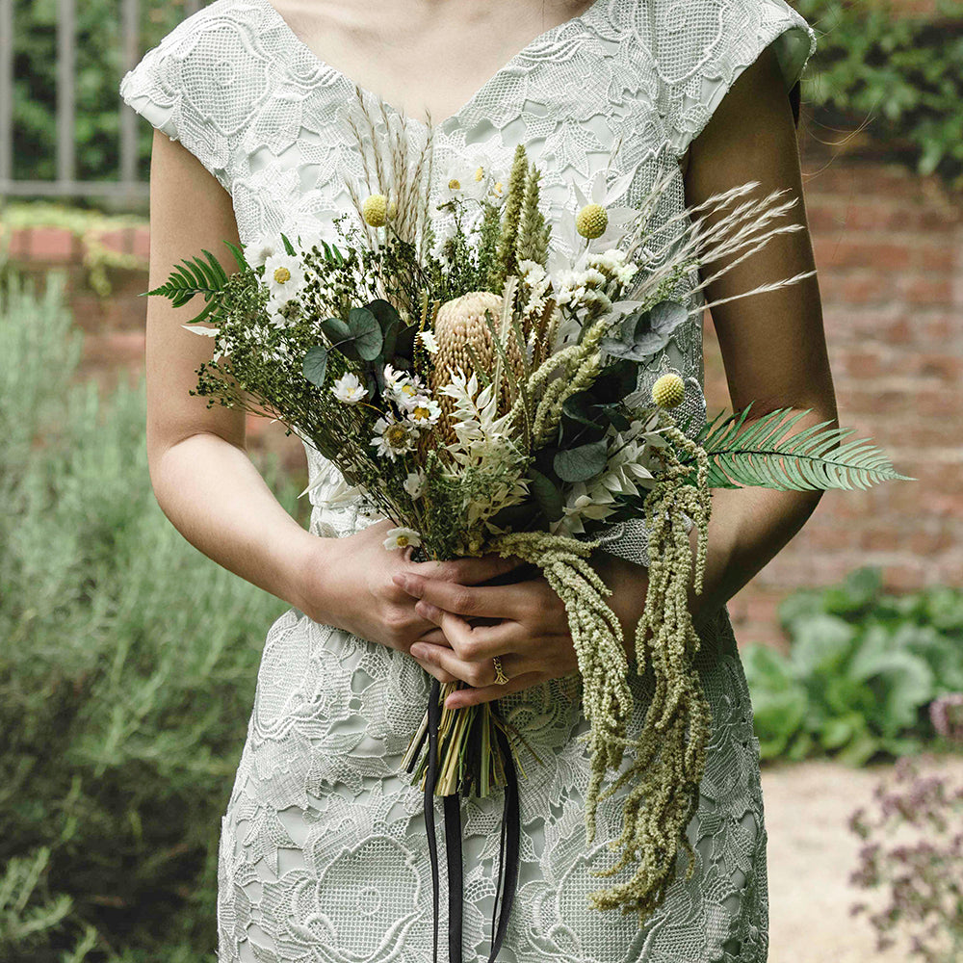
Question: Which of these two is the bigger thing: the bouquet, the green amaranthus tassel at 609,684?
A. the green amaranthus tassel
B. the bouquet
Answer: B

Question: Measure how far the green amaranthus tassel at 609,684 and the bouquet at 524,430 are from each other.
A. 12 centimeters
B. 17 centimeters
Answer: B

